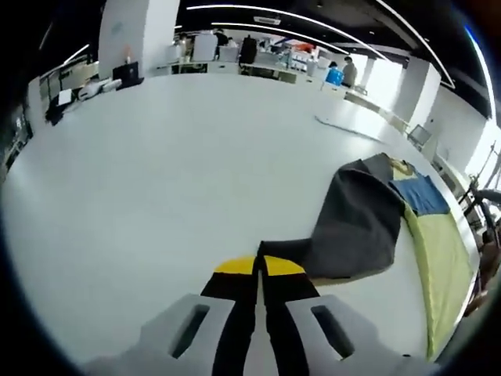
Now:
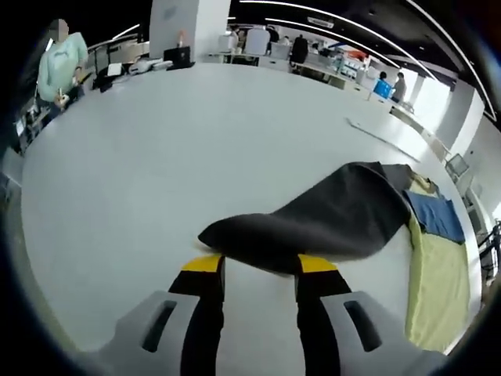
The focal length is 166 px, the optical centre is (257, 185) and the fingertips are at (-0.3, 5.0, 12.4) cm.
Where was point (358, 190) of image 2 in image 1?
[357, 198]
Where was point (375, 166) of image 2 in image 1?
[359, 165]
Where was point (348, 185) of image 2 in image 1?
[348, 196]
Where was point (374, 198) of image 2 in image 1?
[372, 200]
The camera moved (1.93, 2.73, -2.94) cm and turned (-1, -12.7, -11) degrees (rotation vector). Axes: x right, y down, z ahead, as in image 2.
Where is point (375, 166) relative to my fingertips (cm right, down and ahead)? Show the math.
Match in image 1: (359, 165)
Lens distortion: too large to triangulate
Estimated depth ≈ 24.1 cm
Right of the camera ≈ 21.0 cm
Down from the camera ≈ -3.4 cm
From the fingertips = (right, down, depth) - fingertips = (21.0, -3.4, 24.1) - (-0.3, 5.0, 12.4) = (21.3, -8.4, 11.7) cm
Would the fingertips close on that exact spot? no
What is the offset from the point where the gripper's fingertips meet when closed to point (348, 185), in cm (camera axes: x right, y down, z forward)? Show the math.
Match in image 1: (348, 196)
Lens distortion: too large to triangulate
Estimated depth ≈ 19.6 cm
Right of the camera ≈ 12.0 cm
Down from the camera ≈ 0.0 cm
From the fingertips = (right, down, depth) - fingertips = (12.0, 0.0, 19.6) - (-0.3, 5.0, 12.4) = (12.3, -5.0, 7.2) cm
Would the fingertips close on that exact spot? no
